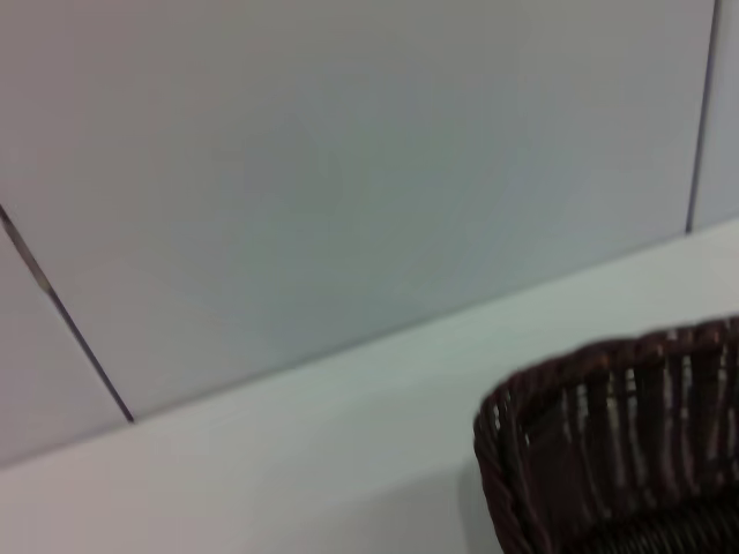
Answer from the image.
the point at (356,493) depth from viewpoint = 451 mm
distance between the point at (238,419) and the point at (117,413) = 89 mm
camera range to the point at (208,390) = 535 mm
the point at (717,409) camera depth = 422 mm
